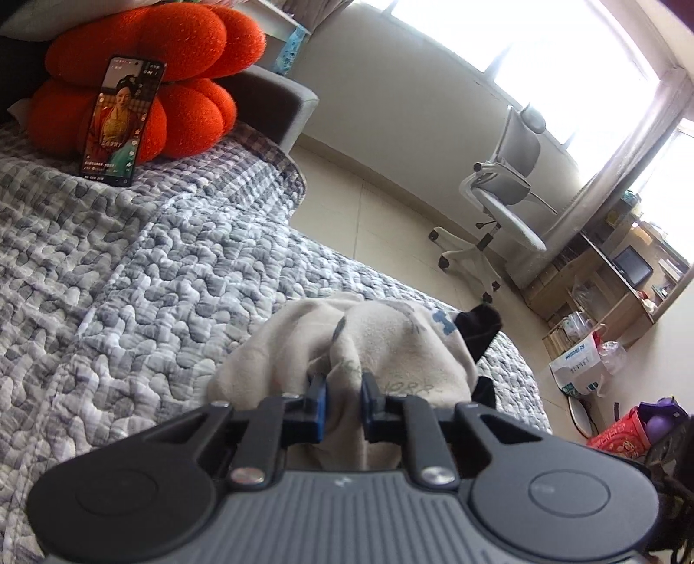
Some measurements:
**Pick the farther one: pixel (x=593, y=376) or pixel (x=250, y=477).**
pixel (x=593, y=376)

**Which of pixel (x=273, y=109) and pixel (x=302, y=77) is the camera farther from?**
pixel (x=302, y=77)

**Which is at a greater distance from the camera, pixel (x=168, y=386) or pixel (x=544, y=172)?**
pixel (x=544, y=172)

